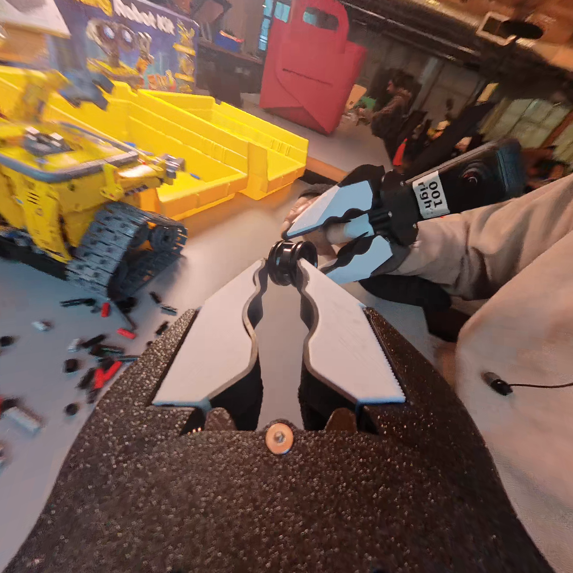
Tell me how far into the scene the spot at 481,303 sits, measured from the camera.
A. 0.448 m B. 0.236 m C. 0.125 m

A

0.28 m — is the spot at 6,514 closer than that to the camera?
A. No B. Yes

B

